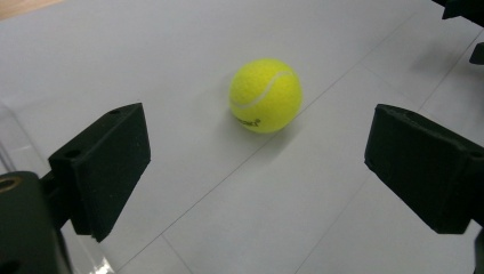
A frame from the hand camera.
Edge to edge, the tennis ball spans 63 mm.
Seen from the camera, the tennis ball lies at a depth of 196 mm.
